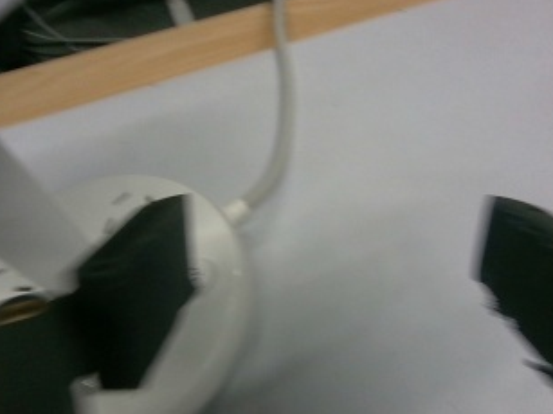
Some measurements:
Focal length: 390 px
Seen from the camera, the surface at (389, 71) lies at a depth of 26 cm.
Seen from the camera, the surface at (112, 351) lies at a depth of 7 cm.
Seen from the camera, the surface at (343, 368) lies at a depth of 16 cm.
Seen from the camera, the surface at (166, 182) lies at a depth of 18 cm.
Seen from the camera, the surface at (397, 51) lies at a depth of 27 cm.
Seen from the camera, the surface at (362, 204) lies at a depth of 20 cm.
